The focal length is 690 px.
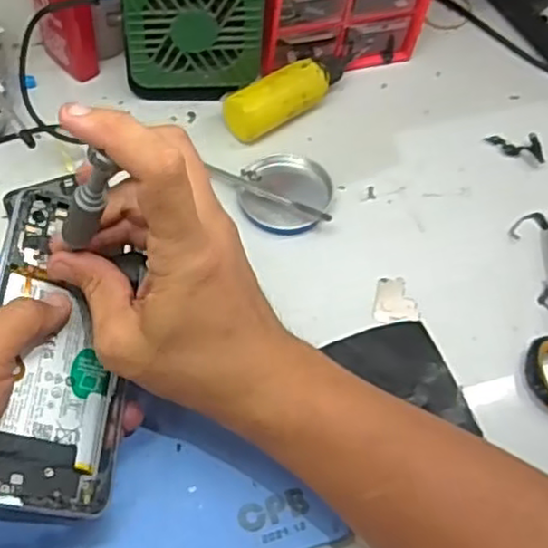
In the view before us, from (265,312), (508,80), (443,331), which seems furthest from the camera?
(508,80)

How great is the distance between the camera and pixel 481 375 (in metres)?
0.430

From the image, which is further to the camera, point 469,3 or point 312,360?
point 469,3

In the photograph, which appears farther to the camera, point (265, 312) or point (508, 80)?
point (508, 80)

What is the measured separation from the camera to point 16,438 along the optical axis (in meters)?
0.320

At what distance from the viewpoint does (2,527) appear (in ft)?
1.128

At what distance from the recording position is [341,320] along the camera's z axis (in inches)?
17.34

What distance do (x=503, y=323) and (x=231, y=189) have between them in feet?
0.635

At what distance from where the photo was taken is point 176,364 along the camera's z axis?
307 millimetres

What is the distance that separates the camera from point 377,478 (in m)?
0.315

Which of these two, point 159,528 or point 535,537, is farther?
point 159,528

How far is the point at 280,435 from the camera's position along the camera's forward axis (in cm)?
31.9

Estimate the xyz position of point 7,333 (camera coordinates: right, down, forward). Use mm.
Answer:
(-120, 27, 298)

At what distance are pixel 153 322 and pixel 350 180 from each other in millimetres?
246

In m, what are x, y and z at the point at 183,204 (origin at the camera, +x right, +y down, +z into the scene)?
(-0.037, -0.029, 0.278)

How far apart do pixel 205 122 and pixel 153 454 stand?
0.257 meters

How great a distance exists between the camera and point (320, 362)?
0.335 meters

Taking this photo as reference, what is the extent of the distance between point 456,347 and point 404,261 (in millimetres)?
66

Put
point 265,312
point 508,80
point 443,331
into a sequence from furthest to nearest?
1. point 508,80
2. point 443,331
3. point 265,312

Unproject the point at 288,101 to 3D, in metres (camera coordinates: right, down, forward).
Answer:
(0.009, -0.125, 0.500)

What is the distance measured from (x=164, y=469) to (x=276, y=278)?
14.4 cm

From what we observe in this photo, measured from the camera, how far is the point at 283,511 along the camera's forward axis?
36.5 centimetres
